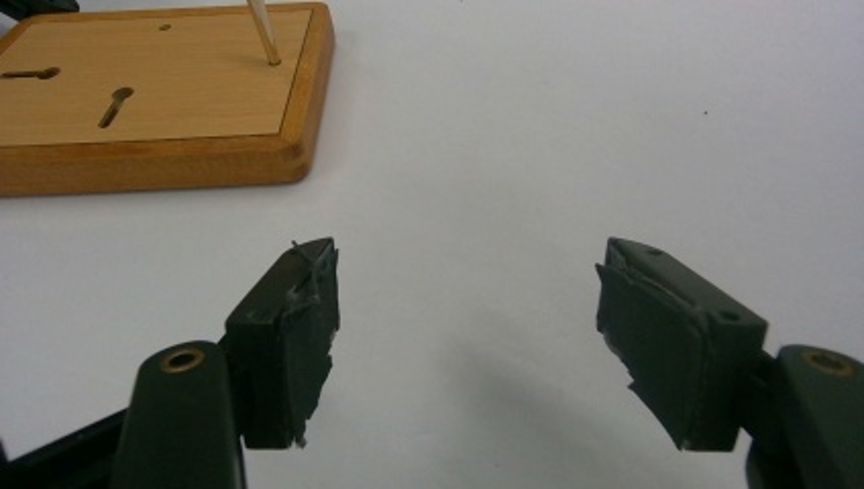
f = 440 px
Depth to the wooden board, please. 19.5 centimetres
